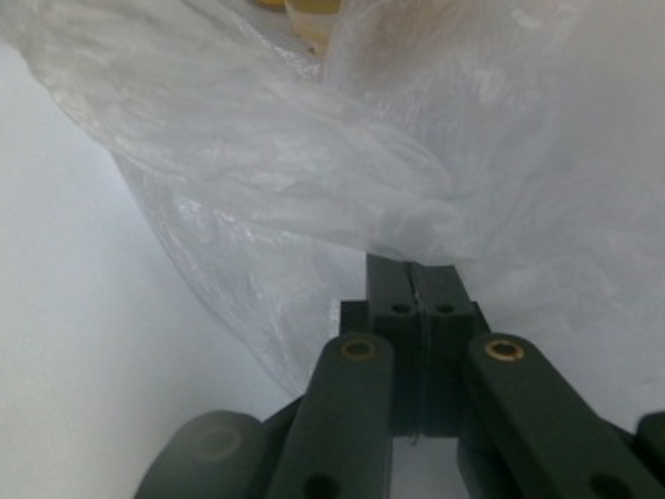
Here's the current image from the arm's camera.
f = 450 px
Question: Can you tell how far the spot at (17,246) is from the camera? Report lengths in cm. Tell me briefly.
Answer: Looking through the camera, the spot at (17,246) is about 15.2 centimeters away.

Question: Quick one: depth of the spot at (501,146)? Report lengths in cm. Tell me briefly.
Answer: The range from the camera to the spot at (501,146) is 14.2 centimeters.

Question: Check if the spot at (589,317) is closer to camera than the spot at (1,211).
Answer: yes

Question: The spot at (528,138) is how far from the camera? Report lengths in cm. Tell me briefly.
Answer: The spot at (528,138) appears at a camera distance of 14.5 centimeters.

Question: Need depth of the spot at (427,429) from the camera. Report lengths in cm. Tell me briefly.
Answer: The camera is separated from the spot at (427,429) by 8.0 centimeters.

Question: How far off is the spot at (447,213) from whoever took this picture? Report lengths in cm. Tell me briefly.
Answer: The spot at (447,213) is at a depth of 12.6 centimeters.

